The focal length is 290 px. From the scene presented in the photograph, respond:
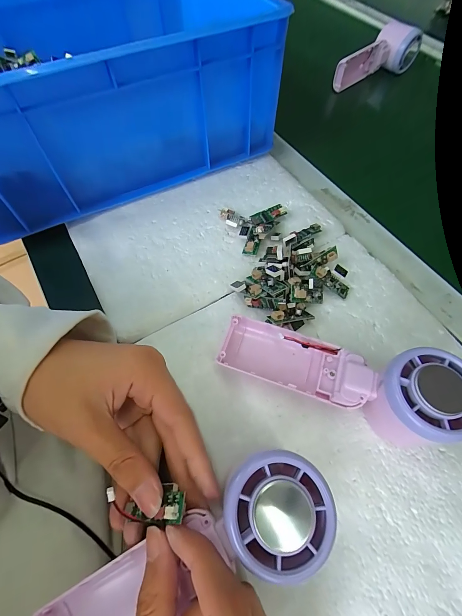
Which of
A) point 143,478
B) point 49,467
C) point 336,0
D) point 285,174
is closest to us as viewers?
point 143,478

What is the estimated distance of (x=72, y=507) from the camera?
0.263 meters

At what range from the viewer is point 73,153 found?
0.865 feet

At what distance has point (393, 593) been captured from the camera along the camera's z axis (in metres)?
0.174

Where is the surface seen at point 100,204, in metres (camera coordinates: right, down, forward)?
(-0.137, -0.108, 0.308)

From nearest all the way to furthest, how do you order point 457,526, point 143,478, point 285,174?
point 143,478 < point 457,526 < point 285,174

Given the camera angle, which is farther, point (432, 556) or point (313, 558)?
point (432, 556)

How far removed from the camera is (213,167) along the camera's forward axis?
1.101 ft

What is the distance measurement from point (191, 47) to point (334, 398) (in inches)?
11.26

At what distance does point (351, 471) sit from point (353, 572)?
2.12 inches

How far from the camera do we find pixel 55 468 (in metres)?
0.271

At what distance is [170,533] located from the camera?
0.150m

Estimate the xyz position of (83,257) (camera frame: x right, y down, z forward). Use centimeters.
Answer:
(-14.3, -4.9, 28.4)

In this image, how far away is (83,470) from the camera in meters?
0.275

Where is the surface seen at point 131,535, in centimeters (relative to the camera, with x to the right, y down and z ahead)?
(-5.6, 12.8, 16.5)

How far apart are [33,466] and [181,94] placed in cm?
36.3

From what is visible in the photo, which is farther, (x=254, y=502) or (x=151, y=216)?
(x=151, y=216)

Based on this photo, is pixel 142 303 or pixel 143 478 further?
pixel 142 303

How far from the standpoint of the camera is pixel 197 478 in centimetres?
16.9

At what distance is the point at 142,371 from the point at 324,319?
0.522 feet

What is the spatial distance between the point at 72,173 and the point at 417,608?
412mm

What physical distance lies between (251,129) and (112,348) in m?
0.281

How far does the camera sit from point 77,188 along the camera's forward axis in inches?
11.31
